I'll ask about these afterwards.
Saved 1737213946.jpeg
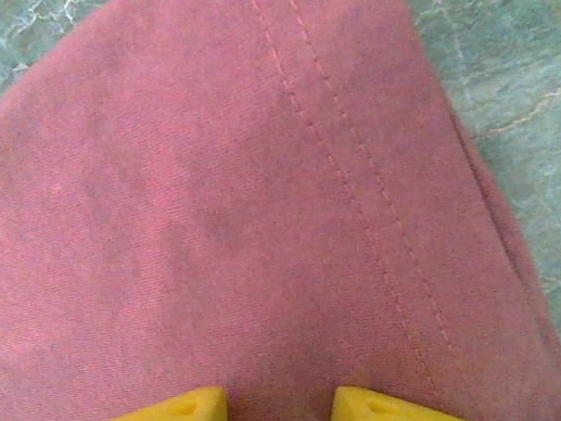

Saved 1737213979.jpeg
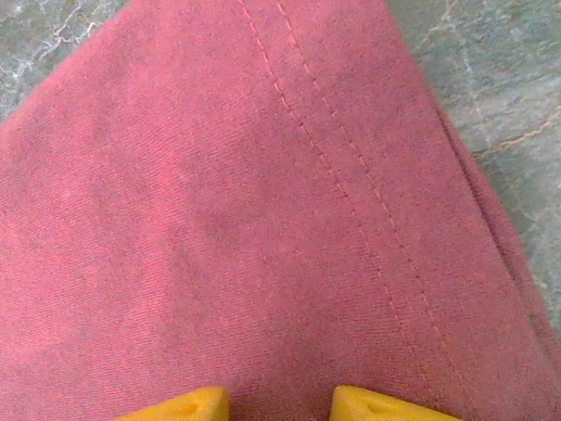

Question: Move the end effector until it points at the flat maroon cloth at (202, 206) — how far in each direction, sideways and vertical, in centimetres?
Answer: left: 1.8; up: 3.9

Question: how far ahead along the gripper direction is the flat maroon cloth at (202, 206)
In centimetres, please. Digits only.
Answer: 2.0

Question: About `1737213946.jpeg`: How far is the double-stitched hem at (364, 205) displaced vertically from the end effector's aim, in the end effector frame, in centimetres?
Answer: up: 4.3

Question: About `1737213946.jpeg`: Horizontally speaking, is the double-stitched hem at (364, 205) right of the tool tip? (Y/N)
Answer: Y.

